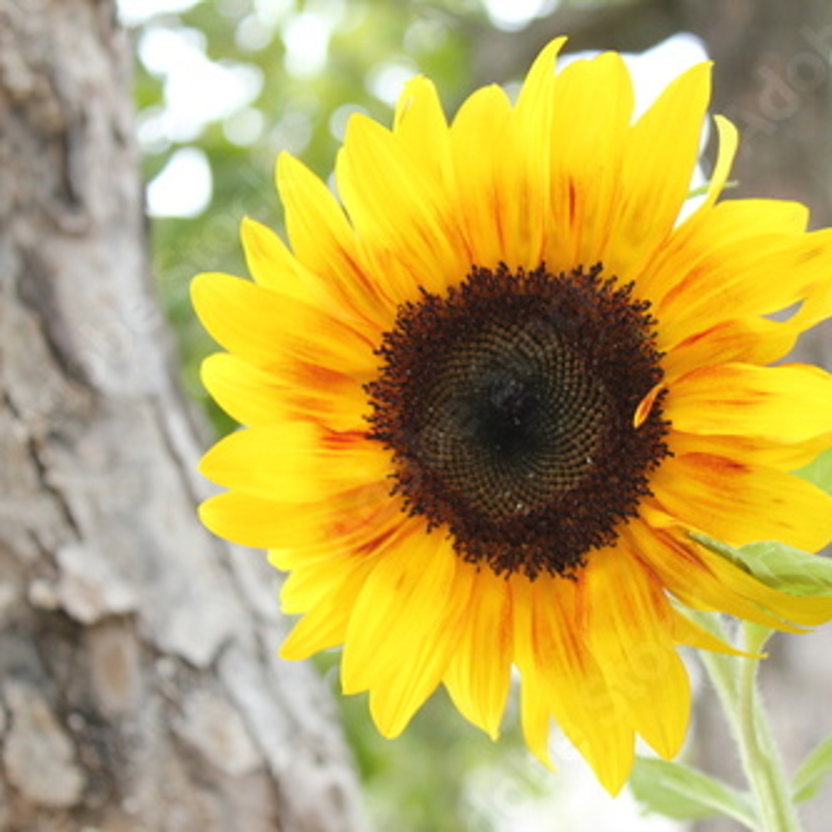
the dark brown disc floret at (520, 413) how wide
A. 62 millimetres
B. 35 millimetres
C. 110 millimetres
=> A
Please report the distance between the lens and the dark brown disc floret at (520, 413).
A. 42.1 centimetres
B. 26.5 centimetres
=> A
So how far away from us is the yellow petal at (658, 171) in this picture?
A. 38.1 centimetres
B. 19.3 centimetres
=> A
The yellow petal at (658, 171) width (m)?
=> 0.013 metres
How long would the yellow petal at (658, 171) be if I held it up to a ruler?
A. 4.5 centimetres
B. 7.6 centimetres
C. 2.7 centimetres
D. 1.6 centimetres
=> A
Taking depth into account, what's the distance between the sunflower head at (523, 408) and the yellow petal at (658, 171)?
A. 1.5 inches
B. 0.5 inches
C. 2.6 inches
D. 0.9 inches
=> C
